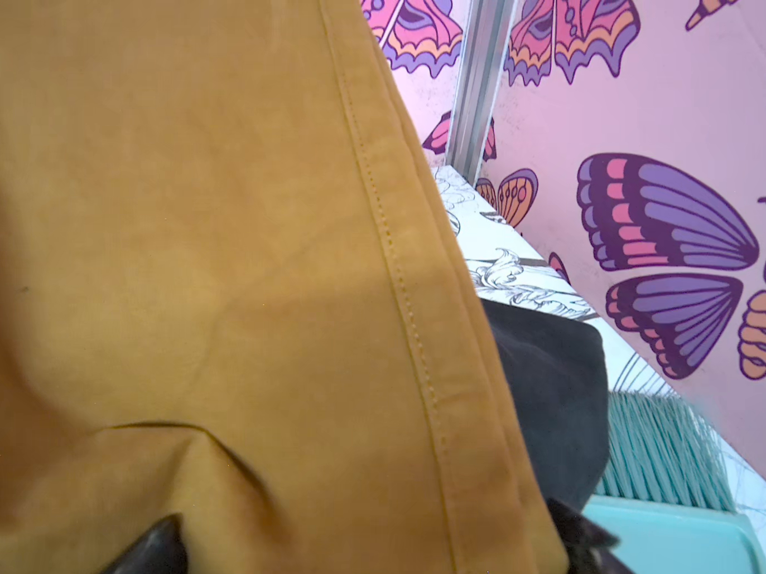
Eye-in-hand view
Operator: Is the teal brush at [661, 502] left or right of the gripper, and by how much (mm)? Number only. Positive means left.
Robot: -144
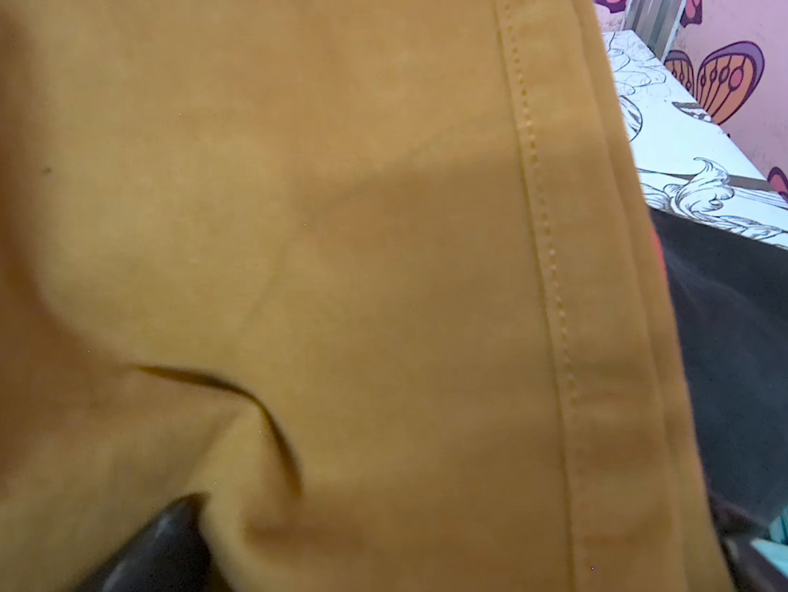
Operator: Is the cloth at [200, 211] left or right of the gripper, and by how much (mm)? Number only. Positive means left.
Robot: 42
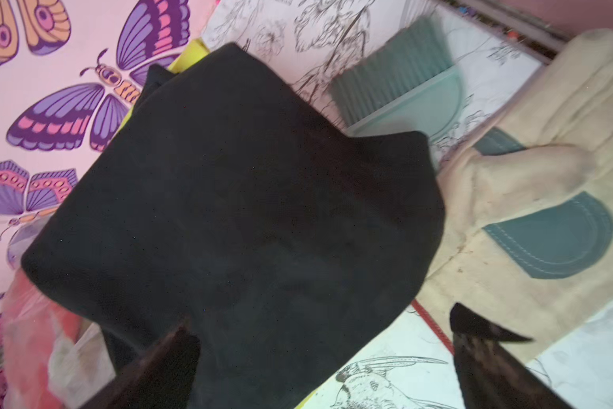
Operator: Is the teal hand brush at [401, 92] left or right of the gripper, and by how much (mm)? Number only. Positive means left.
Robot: -77
